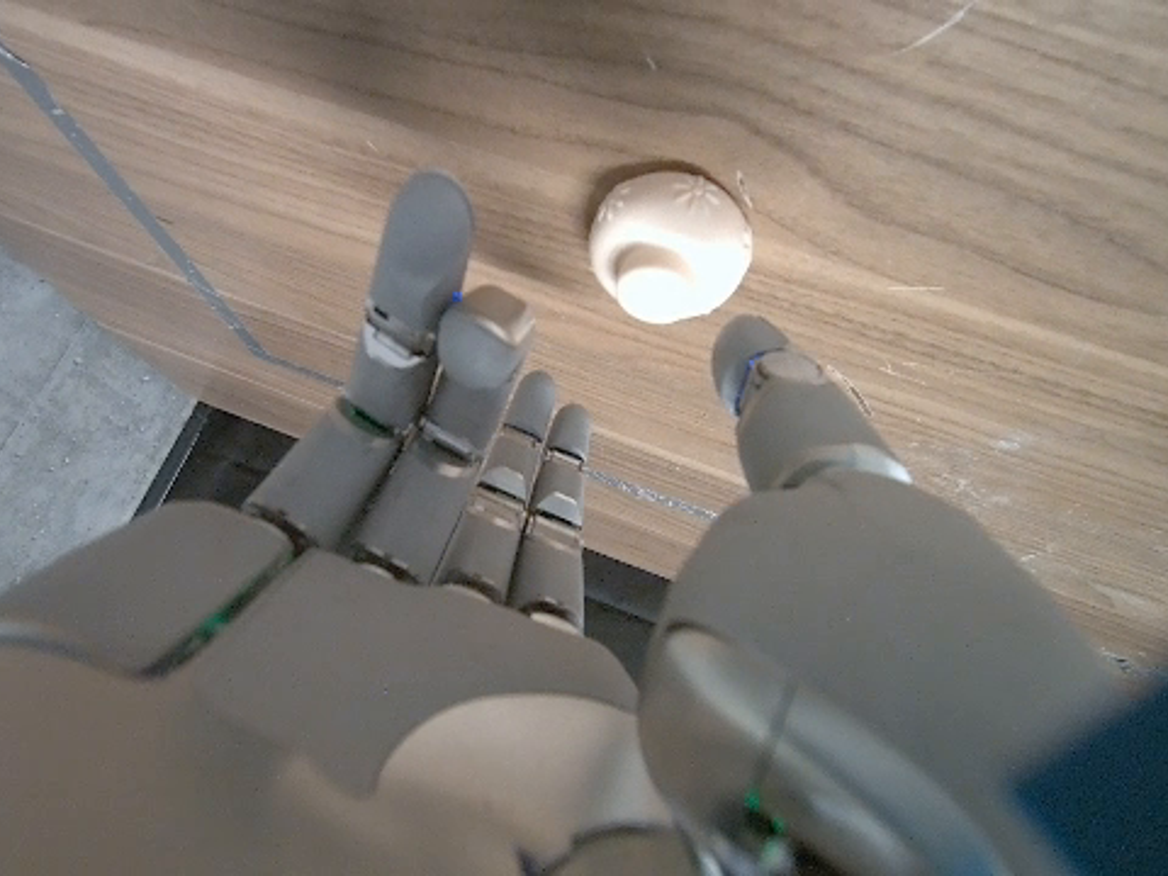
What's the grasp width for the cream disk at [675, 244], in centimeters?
4.7 cm.

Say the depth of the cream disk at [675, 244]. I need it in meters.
0.161 m.

